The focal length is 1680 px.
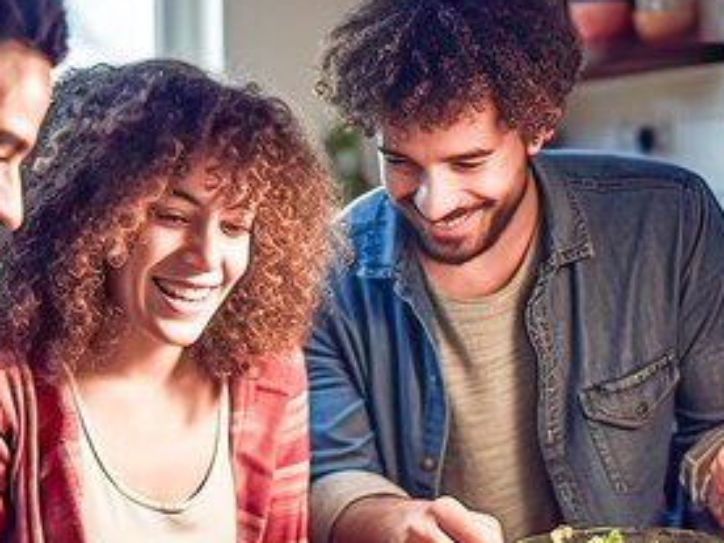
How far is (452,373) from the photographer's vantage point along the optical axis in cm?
217

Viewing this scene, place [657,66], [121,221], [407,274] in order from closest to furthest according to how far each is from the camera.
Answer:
[121,221] → [407,274] → [657,66]

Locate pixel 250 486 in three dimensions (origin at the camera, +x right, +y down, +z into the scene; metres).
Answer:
(-0.13, 0.24, 1.90)

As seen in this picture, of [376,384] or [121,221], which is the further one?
[376,384]

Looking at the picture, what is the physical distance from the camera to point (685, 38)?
4162 millimetres

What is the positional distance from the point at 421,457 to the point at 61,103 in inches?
25.7

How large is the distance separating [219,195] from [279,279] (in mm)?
174

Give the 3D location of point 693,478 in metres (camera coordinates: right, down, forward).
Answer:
(0.39, 0.25, 2.03)

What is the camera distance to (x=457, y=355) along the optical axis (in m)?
2.19

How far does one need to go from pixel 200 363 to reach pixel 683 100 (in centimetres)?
262

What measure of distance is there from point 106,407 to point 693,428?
81 cm

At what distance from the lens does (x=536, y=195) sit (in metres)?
2.27

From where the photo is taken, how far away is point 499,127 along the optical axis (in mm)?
2073

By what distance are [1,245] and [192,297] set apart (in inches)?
9.4

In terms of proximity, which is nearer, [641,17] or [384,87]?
[384,87]

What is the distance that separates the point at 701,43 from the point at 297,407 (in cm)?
246

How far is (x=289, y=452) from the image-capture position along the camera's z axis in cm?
194

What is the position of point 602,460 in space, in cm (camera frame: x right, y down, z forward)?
(31, 24, 219)

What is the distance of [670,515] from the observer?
253cm

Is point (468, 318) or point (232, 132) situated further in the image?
point (468, 318)

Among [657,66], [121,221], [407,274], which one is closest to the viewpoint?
[121,221]

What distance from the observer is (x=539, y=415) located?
218 centimetres

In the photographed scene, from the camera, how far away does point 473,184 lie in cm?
205
